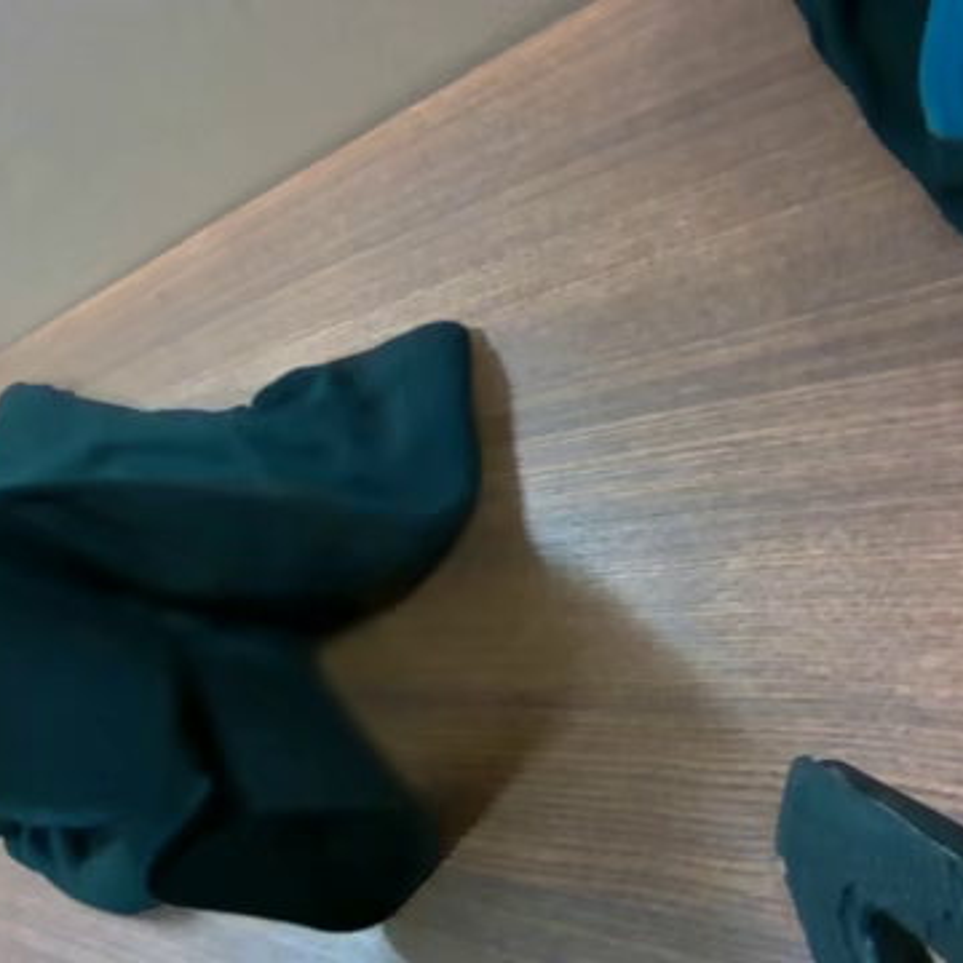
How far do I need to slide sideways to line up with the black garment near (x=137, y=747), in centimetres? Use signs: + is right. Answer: -6.8
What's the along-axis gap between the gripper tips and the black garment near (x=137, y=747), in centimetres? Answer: 11.1
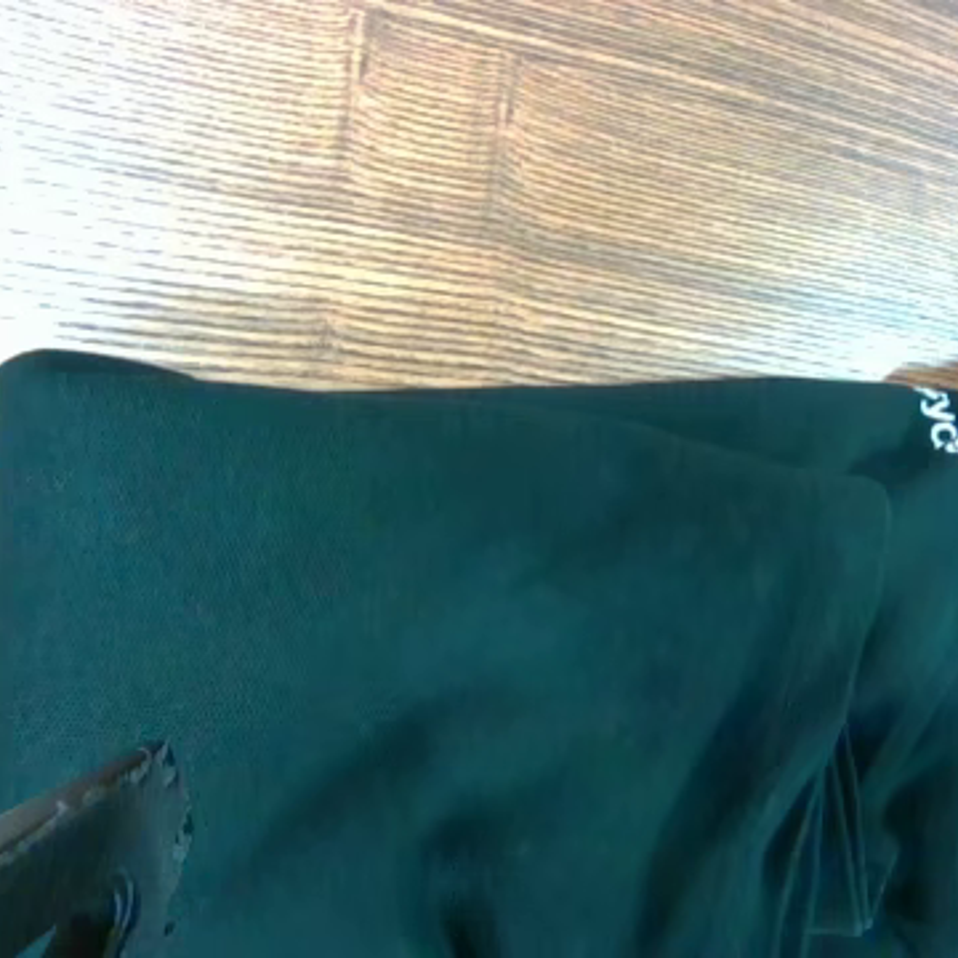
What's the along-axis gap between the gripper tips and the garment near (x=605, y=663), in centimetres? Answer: 9.6
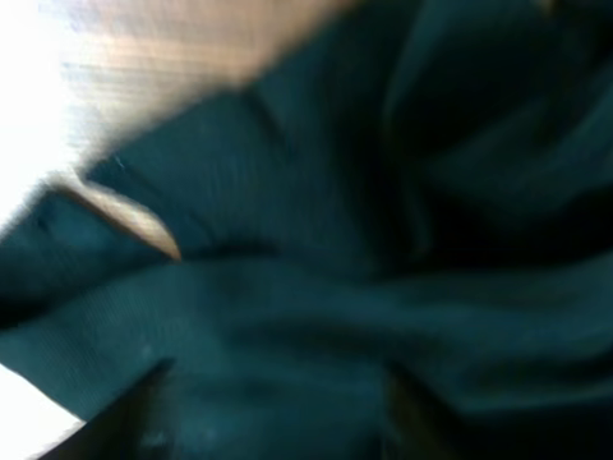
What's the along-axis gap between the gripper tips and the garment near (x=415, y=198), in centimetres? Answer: 5.6
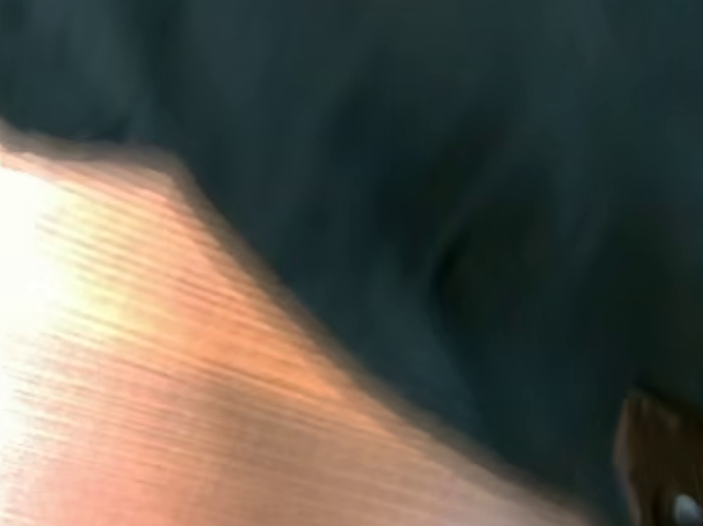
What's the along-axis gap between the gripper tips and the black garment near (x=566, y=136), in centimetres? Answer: 9.8
